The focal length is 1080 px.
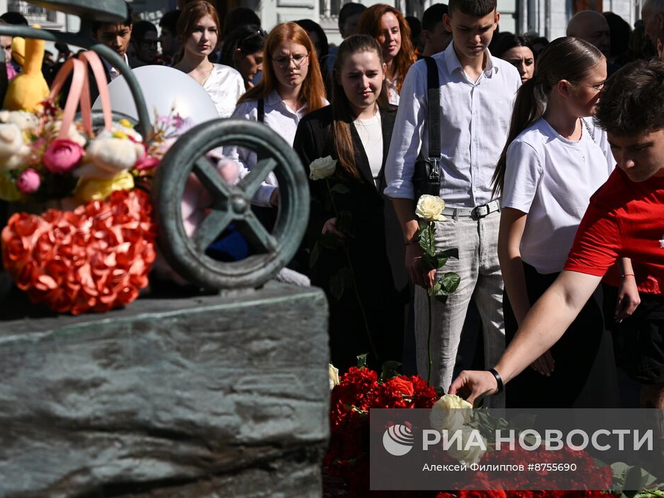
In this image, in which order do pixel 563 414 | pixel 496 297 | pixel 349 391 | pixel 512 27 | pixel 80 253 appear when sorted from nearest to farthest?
pixel 80 253
pixel 349 391
pixel 563 414
pixel 496 297
pixel 512 27

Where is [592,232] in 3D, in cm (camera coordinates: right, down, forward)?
(74, -5, 303)

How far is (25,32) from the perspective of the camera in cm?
182

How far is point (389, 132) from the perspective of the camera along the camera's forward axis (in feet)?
16.1

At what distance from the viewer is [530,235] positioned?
3.77 metres

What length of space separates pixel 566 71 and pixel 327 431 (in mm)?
2251

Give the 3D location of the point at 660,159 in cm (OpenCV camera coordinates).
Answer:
(90, -25, 294)

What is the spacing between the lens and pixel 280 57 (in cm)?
511

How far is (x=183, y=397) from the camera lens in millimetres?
1695

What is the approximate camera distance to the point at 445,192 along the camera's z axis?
4499 mm

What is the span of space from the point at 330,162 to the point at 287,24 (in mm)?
1269

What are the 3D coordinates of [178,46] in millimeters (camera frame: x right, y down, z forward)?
(-1121, -1478, 7906)

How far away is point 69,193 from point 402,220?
9.17 feet

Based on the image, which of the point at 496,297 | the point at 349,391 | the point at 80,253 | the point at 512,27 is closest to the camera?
the point at 80,253

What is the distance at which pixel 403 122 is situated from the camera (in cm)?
447

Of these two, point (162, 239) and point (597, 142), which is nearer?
point (162, 239)

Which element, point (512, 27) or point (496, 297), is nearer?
point (496, 297)

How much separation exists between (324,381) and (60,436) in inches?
18.2

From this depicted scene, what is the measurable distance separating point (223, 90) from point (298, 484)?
4262 millimetres

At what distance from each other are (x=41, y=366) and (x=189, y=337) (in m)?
0.23

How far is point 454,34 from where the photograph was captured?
4611 millimetres

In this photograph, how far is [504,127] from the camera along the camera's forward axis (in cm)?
457

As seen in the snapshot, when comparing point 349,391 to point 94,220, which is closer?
point 94,220
